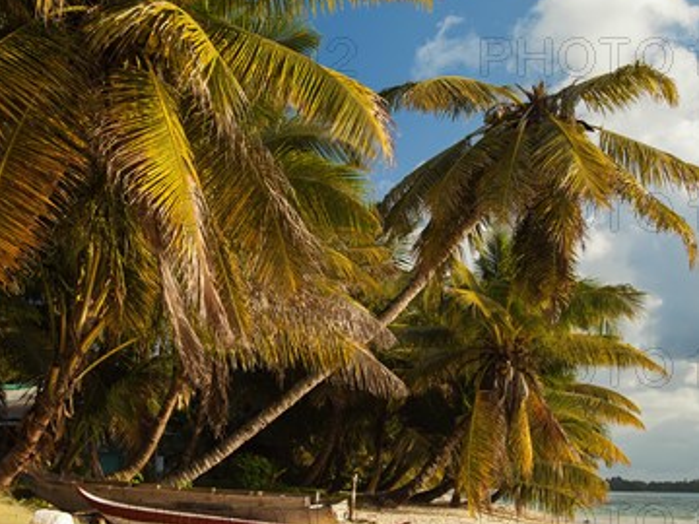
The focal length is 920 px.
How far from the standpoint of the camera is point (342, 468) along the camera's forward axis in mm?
28817

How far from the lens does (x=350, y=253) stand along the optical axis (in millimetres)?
16265

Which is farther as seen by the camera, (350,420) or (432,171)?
(350,420)

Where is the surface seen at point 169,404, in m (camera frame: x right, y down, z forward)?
(-3.02, 2.40, 15.32)

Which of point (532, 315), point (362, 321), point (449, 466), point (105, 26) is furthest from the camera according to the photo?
point (449, 466)

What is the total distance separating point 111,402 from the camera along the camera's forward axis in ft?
52.1

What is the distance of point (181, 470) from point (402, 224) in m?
6.06

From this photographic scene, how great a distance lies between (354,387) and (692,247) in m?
8.58

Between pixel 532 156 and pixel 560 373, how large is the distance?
14490mm

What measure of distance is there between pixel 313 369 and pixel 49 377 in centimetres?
510

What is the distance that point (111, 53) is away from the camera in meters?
8.92

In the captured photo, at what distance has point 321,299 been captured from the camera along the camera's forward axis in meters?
11.6

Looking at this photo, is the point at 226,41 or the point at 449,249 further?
the point at 449,249

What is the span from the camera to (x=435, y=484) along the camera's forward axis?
29203 millimetres

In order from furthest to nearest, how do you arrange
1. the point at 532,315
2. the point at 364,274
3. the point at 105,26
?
the point at 532,315 → the point at 364,274 → the point at 105,26

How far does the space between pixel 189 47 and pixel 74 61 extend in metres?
1.21

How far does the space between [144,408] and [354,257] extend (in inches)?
189

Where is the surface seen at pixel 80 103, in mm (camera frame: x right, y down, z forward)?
(-2542, -1498, 8561)

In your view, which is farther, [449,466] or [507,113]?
[449,466]

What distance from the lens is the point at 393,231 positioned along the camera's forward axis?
54.0ft

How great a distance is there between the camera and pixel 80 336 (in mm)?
11417

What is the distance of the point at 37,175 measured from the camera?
8215 millimetres

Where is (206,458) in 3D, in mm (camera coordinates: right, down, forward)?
(-2567, 3546, 16418)
